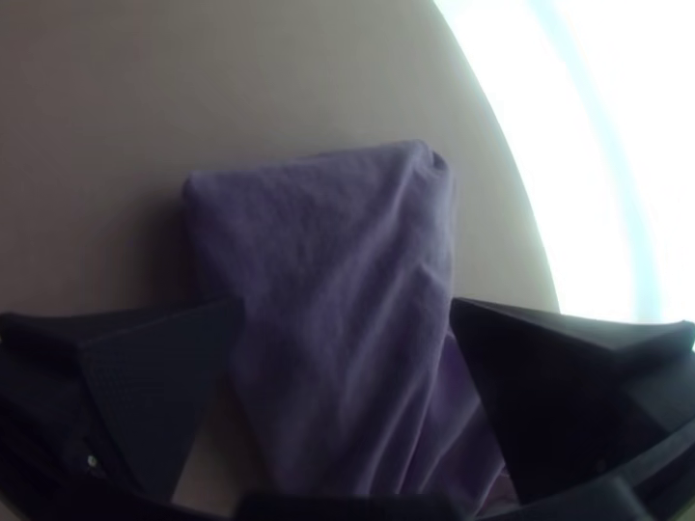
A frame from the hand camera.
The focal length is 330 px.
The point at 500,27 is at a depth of nineteen inches.
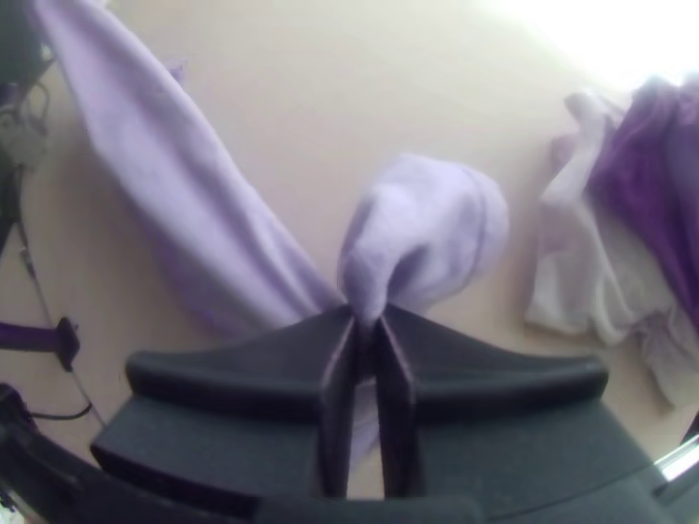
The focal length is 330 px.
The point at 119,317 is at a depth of eleven inches.
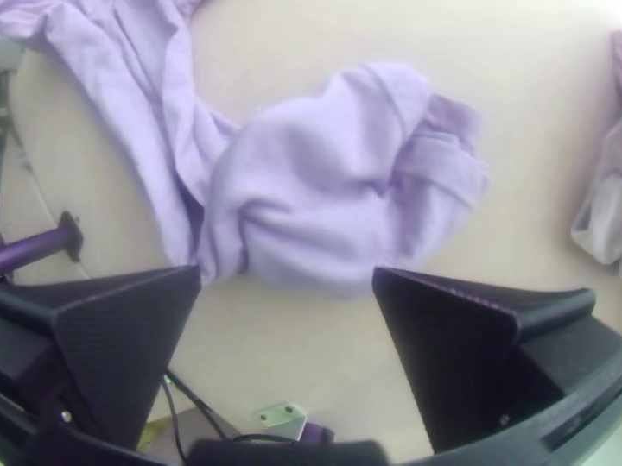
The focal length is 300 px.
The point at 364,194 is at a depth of five inches.
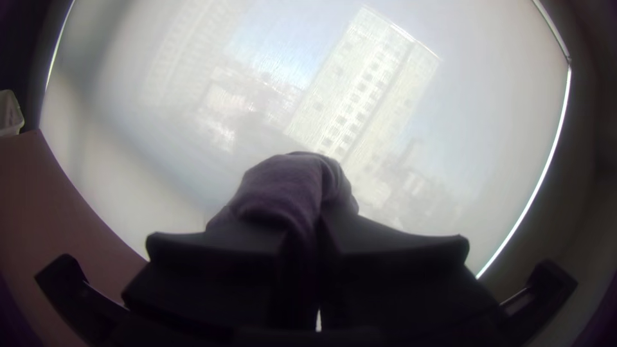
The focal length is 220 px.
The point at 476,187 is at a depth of eighteen inches.
